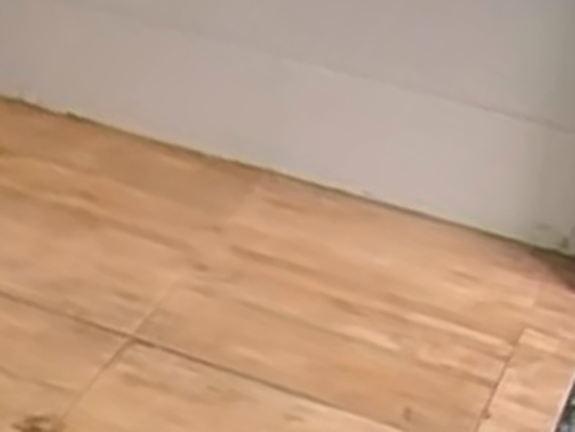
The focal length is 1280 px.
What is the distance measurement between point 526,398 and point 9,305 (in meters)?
0.872

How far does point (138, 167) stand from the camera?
8.248 ft

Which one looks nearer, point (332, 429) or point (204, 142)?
point (332, 429)

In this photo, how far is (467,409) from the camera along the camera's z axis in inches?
79.82

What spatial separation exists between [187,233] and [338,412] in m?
0.524

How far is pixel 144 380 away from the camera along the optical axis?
2.029 m

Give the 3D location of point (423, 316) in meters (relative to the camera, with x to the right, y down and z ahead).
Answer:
(0.231, 0.171, 2.181)

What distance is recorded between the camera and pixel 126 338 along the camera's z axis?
2.110m

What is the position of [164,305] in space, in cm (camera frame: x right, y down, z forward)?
(-21.2, 15.4, 219.4)

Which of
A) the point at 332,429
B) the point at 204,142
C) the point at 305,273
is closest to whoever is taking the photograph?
the point at 332,429

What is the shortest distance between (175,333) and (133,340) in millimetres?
77

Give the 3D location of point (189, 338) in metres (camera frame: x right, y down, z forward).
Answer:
(-0.165, 0.206, 2.146)

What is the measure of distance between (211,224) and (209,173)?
14.9cm

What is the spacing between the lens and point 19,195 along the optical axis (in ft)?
7.787

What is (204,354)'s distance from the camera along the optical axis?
6.863 feet

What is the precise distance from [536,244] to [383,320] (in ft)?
1.119

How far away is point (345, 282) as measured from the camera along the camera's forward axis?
2271mm

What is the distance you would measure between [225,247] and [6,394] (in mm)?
526

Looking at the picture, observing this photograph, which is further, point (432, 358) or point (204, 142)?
point (204, 142)

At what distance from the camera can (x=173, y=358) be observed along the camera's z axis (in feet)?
6.744

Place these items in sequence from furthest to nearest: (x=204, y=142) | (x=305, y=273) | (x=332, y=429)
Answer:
(x=204, y=142), (x=305, y=273), (x=332, y=429)

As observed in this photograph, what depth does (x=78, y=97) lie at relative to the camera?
2.811 meters
